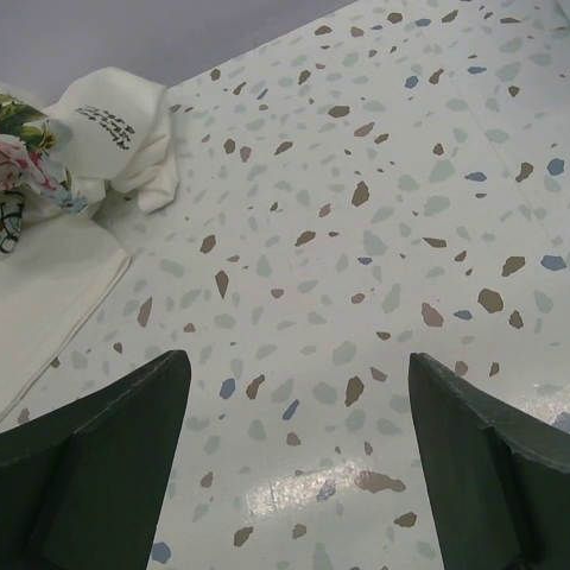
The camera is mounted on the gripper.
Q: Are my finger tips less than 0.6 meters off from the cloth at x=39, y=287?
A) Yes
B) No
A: A
